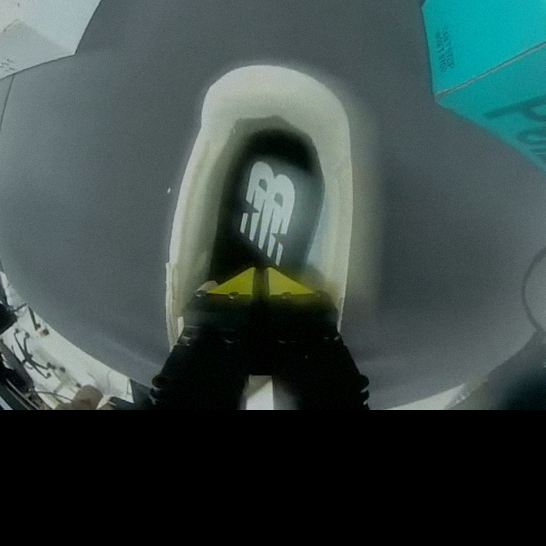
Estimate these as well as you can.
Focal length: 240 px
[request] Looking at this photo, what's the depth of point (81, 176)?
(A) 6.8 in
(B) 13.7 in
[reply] (A) 6.8 in
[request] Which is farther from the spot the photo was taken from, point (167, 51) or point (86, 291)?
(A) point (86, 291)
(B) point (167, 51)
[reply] (A) point (86, 291)
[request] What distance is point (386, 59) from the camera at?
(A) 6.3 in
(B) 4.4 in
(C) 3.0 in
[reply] (A) 6.3 in
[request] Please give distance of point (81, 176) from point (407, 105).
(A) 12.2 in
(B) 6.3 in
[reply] (A) 12.2 in
